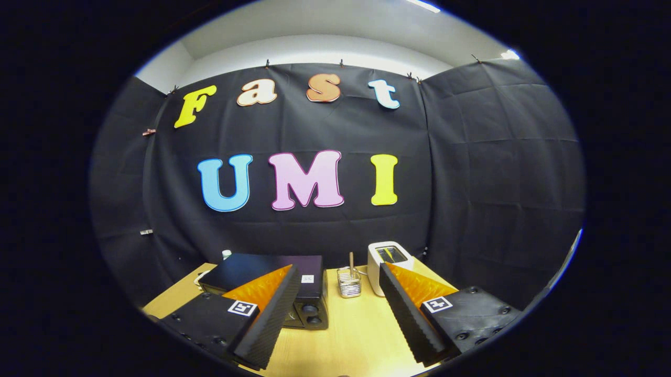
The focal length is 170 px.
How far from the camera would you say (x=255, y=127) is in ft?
2.547

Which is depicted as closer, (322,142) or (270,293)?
(270,293)

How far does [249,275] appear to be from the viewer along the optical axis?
14.07 inches

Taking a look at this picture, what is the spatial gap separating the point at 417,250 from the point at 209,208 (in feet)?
4.129

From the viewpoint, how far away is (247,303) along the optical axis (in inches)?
2.53

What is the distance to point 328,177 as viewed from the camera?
0.856m

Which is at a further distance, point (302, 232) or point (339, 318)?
point (302, 232)

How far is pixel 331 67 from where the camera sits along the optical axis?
0.868 metres

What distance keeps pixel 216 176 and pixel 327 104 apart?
0.765 meters

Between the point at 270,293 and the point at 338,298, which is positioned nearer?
the point at 270,293

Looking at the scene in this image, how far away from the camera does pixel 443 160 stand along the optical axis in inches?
36.50

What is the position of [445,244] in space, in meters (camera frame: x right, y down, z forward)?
(0.681, 0.362, 0.917)

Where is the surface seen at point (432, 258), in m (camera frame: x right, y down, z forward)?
(0.643, 0.505, 0.988)

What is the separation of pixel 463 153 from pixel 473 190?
0.262 m

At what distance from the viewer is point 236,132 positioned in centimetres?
75.1

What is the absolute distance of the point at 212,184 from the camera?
0.727 metres

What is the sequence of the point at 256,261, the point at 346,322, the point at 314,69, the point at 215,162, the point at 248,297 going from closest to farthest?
the point at 248,297
the point at 346,322
the point at 256,261
the point at 215,162
the point at 314,69

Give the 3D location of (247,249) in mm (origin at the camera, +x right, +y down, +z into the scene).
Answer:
(-484, 327, 770)

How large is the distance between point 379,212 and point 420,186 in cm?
33.3

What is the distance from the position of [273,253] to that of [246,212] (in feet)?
0.918

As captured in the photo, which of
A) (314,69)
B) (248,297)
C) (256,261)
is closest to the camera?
(248,297)

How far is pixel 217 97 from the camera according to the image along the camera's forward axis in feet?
2.303

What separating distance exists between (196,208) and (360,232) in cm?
93.6
